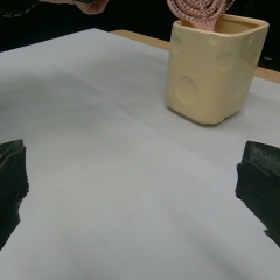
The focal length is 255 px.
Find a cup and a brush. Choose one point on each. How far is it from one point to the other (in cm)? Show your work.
Cup: at (212, 70), depth ≈ 26.1 cm
Brush: at (200, 13), depth ≈ 27.9 cm
Difference across the image ≈ 6.9 cm
Depth difference = 27.9 - 26.1 = 1.8 cm
Total distance = √(difference across the image² + depth difference²) = √(6.9² + 1.8²) = 7.1 cm
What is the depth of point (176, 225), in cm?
20.4
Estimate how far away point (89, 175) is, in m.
0.25
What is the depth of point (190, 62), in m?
0.28
